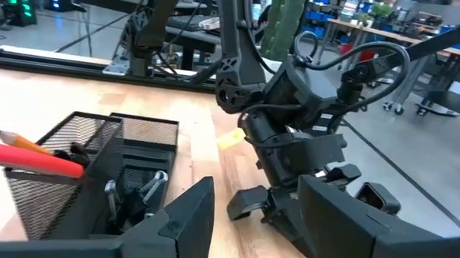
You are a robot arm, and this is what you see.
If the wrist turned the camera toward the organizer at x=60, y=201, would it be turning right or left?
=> left
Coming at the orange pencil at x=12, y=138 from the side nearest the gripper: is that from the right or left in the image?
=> right
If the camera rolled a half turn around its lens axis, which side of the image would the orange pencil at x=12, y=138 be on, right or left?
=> right
